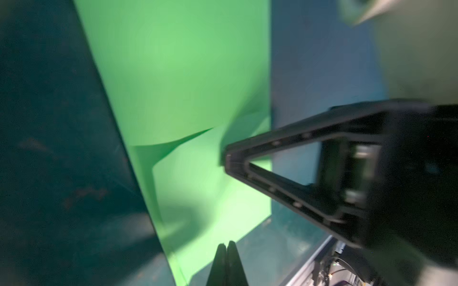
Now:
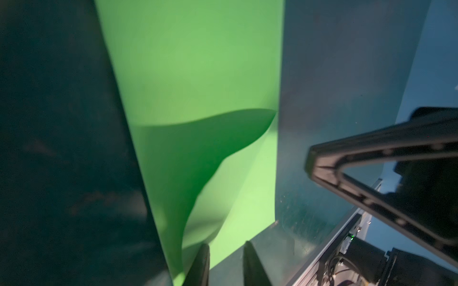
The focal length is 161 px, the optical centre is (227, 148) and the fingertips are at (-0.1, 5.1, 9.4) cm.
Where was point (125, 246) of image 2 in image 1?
[117, 240]
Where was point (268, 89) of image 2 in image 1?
[258, 92]
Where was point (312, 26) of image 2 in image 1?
[299, 28]
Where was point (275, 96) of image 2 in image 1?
[264, 99]
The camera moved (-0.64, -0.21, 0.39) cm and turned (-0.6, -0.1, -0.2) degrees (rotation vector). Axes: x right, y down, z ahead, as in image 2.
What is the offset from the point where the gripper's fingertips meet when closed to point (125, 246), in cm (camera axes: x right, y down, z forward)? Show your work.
Match in image 1: (117, 240)
Lens distortion: small, but non-square pixels can throw off triangulation
Depth by eye ≈ 7.6 cm
Right of the camera ≈ -4.9 cm
Down from the camera ≈ 4.3 cm
Offset = (right, down, depth) - fingertips = (-4.9, 4.3, 7.6) - (-0.1, 5.1, 9.4) = (-4.8, -0.8, -1.8) cm
If I closed now, would that point be between the fingertips? maybe
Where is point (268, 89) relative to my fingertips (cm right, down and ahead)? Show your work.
Match in image 1: (258, 92)
Lens distortion: small, but non-square pixels can throw off triangulation
Depth by eye ≈ 10.5 cm
Right of the camera ≈ 2.7 cm
Down from the camera ≈ -3.7 cm
Offset = (right, down, depth) - fingertips = (2.7, -3.7, 10.5) - (-0.1, 5.1, 9.4) = (2.8, -8.8, 1.1) cm
If I closed now, would that point be between the fingertips? no
